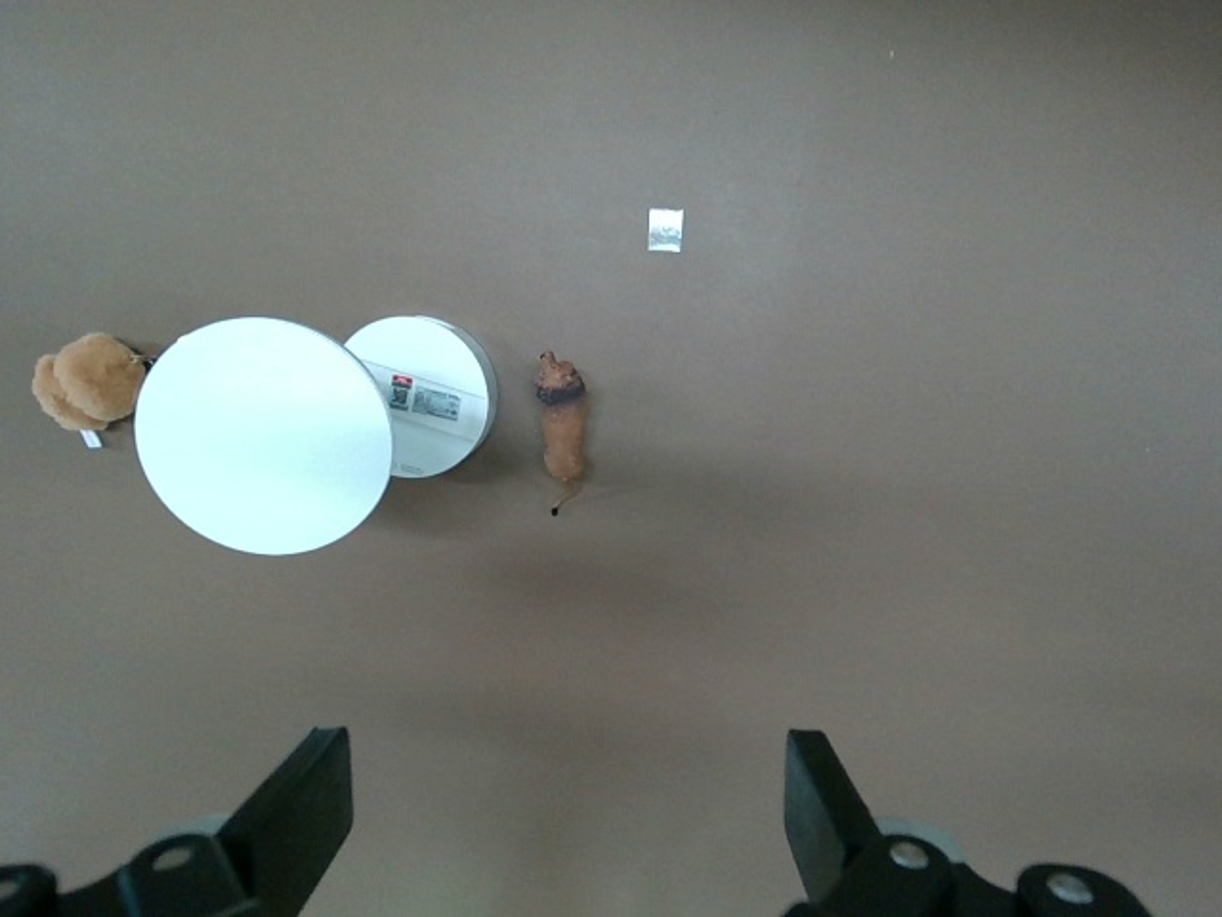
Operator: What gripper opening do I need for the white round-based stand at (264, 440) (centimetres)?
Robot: 11.7 cm, roughly.
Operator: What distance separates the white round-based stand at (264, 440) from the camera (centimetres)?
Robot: Estimated at 35.4 cm.
